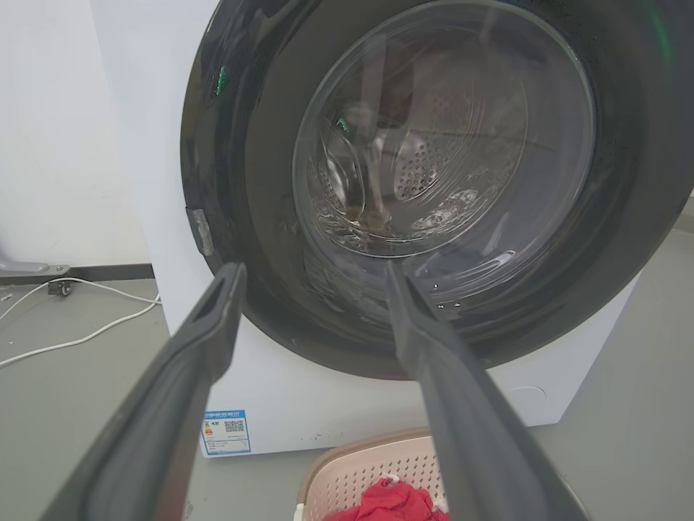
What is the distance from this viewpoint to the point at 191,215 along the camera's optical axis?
317mm

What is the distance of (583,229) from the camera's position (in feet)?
1.327

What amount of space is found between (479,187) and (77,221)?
3.484ft

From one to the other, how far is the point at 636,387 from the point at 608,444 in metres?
0.187

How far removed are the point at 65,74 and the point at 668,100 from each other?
106.4 centimetres

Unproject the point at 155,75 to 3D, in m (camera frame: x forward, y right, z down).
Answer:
(0.281, -0.161, -0.156)

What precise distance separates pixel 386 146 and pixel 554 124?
0.570 ft

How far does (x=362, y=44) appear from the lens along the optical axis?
294mm

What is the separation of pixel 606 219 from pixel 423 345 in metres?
0.416

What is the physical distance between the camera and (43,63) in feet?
2.346

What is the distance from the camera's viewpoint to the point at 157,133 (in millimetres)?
303

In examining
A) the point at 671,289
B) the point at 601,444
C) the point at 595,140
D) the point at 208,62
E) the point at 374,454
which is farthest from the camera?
the point at 671,289

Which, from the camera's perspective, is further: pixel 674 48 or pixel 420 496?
pixel 420 496

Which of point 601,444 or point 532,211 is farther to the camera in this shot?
point 601,444

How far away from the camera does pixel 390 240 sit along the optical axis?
44.7cm

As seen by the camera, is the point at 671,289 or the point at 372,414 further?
the point at 671,289

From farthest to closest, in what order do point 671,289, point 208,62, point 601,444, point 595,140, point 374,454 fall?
1. point 671,289
2. point 601,444
3. point 374,454
4. point 595,140
5. point 208,62

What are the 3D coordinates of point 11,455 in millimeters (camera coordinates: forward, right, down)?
(593, -615, 361)

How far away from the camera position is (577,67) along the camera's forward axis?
31.9 centimetres

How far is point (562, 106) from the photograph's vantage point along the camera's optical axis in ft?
1.169

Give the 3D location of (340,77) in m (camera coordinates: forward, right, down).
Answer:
(0.313, -0.006, -0.165)

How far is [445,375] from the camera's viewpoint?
2.76 inches

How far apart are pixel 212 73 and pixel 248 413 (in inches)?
18.08
